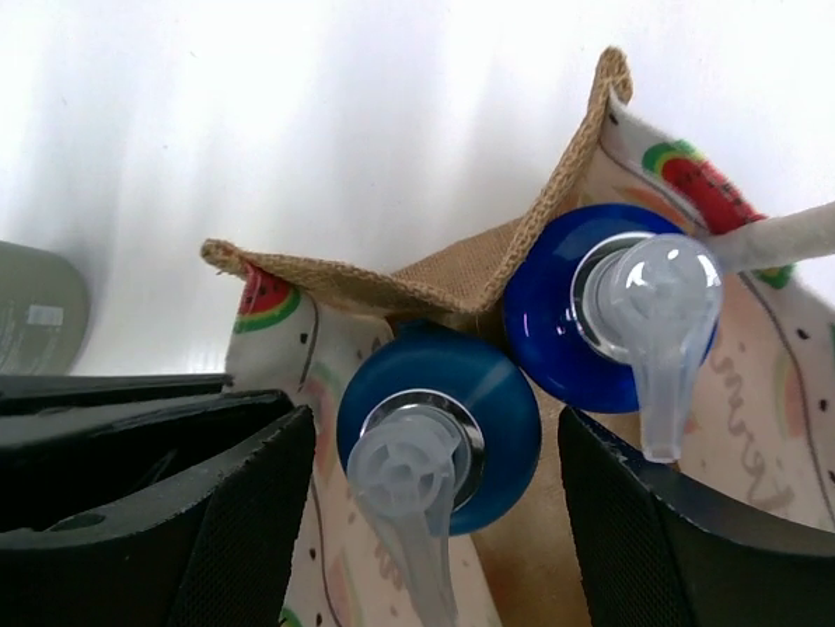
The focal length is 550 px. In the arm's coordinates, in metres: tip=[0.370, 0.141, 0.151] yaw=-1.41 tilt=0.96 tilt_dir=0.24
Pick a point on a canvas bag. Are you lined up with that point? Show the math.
Canvas bag: at (789, 406)
Going straight down, the gripper lands at: (434, 415)
Offset right in the image ≈ 0.096 m
Offset up in the image ≈ 0.003 m
Image right, in the arm's axes = (cos(yaw), sin(yaw)) = (cos(-1.41), sin(-1.41)) = (0.160, -0.987)
Image up, in the arm's axes = (-sin(yaw), cos(yaw)) = (0.987, 0.160)
Move = offset right × image right + offset up × image up = 0.096 × (0.160, -0.987) + 0.003 × (0.987, 0.160) = (0.018, -0.094) m
Target = tip + move = (0.370, 0.141) + (0.018, -0.094) = (0.388, 0.047) m
Length of the move = √(0.018² + (-0.094)²) = 0.096 m
Lined up (within 0.02 m)? 0.096 ≥ 0.02, so no
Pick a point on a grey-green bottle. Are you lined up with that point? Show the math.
Grey-green bottle: at (45, 300)
Going straight down, the gripper lands at: (434, 415)
Offset right in the image ≈ -0.209 m
Offset up in the image ≈ 0.048 m
Image right, in the arm's axes = (cos(yaw), sin(yaw)) = (cos(-1.41), sin(-1.41)) = (0.160, -0.987)
Image up, in the arm's axes = (-sin(yaw), cos(yaw)) = (0.987, 0.160)
Move = offset right × image right + offset up × image up = -0.209 × (0.160, -0.987) + 0.048 × (0.987, 0.160) = (0.014, 0.214) m
Target = tip + move = (0.370, 0.141) + (0.014, 0.214) = (0.384, 0.355) m
Length of the move = √(0.014² + 0.214²) = 0.214 m
Lined up (within 0.02 m)? 0.214 ≥ 0.02, so no
